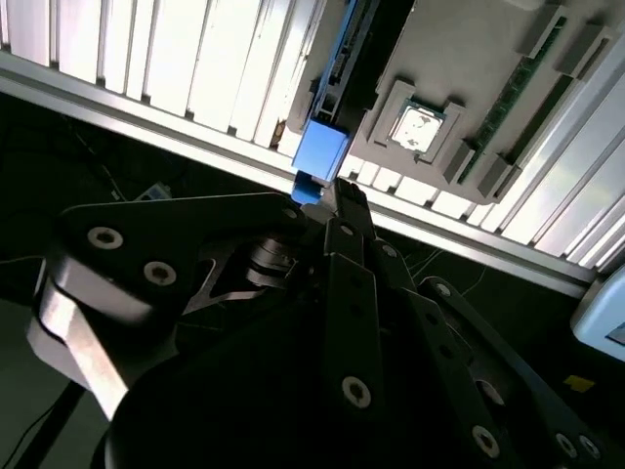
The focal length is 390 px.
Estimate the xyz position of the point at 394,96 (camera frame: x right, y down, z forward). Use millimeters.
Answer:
(66, -109, 309)

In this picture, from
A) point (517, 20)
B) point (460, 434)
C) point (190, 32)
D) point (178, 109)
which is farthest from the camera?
point (178, 109)

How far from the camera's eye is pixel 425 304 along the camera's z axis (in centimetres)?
10.1

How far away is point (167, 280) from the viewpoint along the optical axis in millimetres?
73

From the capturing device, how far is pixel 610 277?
1.242ft

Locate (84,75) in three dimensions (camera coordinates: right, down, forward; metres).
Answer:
(-0.197, -0.136, 0.332)

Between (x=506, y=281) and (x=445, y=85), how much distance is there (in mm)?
1357

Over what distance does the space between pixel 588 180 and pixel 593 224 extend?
52mm

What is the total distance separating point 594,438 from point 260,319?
0.267ft

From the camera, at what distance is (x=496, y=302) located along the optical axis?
152.3 cm

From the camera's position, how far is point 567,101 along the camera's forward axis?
1.048ft

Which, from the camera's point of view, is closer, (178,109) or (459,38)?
(459,38)

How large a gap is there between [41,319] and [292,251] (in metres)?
0.063

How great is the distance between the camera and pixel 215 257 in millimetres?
98

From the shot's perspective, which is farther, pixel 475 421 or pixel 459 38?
pixel 459 38

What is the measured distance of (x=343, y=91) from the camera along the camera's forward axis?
17.7cm

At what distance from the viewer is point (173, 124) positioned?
35.1 cm

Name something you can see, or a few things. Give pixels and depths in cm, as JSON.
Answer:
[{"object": "disk", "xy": [318, 150], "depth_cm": 18.9}, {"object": "holder plate", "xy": [460, 58], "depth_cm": 29.9}]
